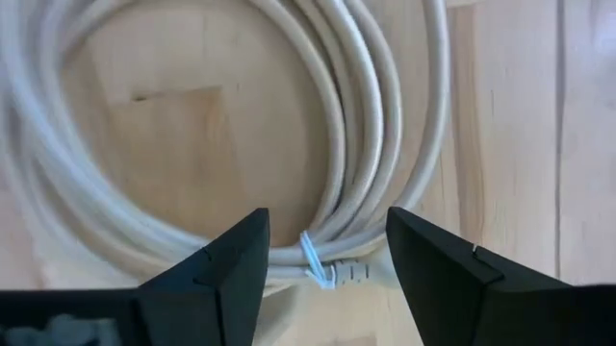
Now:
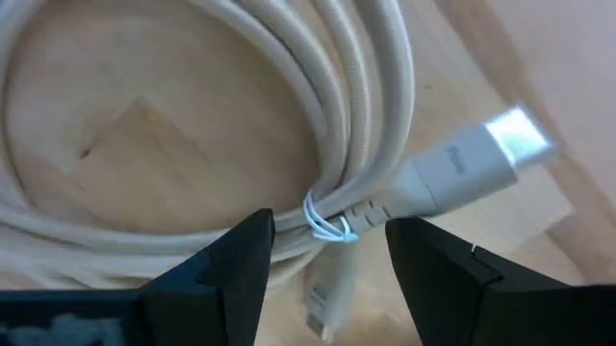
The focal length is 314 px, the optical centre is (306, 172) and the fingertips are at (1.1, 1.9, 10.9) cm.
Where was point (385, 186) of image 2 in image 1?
[371, 255]
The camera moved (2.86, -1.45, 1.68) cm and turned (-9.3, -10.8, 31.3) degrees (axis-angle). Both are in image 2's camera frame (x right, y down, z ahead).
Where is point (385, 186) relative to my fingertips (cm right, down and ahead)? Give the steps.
Match in image 1: (371, 255)
Lens distortion: small
Corrected for the turn = (371, 255) rotated by (9.3, 10.8, -31.3) degrees = (454, 144)
Parallax in x = 454 − 385 = 69 px
Pixels from centre = 454 − 306 = 148 px
Depth = (focal length × move right − pixels from centre × move ahead) ÷ parallax = (314 × 2.86 − 148 × 1.68) ÷ 69 = (898.04 − 248.64) ÷ 69 = 649.4 ÷ 69 = 9.4 cm
Right of the camera = (x − centre x) × depth ÷ focal length = (385 − 306) × 9.4 ÷ 314 = 2.4 cm
Down from the camera = (y − centre y) × depth ÷ focal length = (186 − 172) × 9.4 ÷ 314 = 0.4 cm
Offset = (right, down, depth) − fingertips = (2.4, 0.4, 9.4) − (1.1, 1.9, 10.9) = (1.3, -1.5, -1.5) cm
Between the fingers? no
